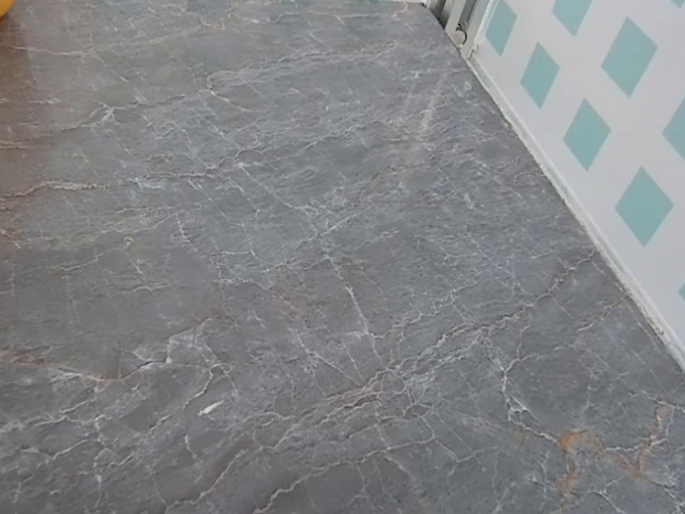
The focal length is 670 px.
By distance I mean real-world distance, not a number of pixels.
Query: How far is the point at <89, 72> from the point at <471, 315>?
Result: Just about 213 mm.
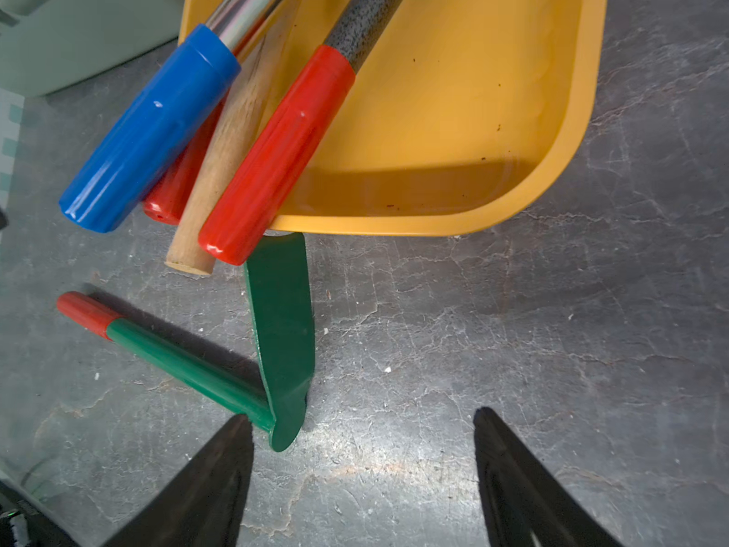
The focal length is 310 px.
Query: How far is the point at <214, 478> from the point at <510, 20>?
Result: Just about 259 mm.
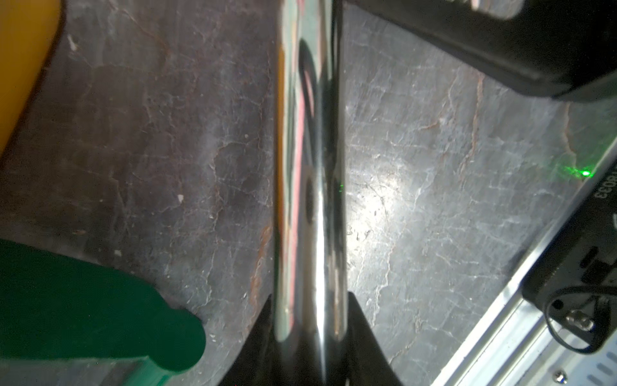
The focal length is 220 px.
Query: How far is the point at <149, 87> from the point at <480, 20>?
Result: Just about 153 mm.
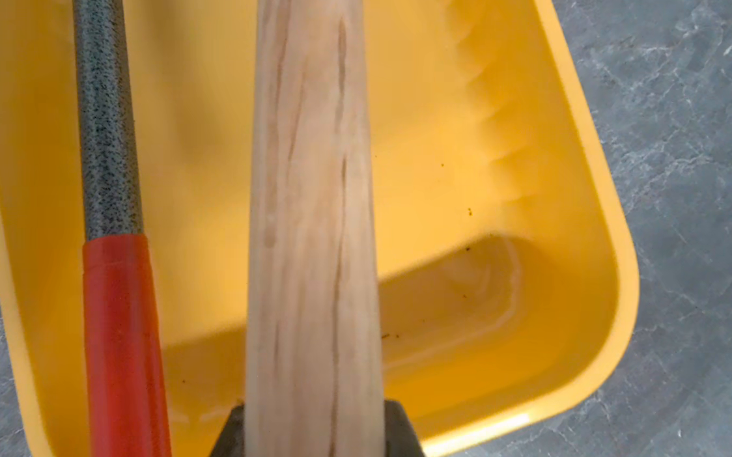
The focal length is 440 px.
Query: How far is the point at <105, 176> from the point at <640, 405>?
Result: Just about 292 mm.
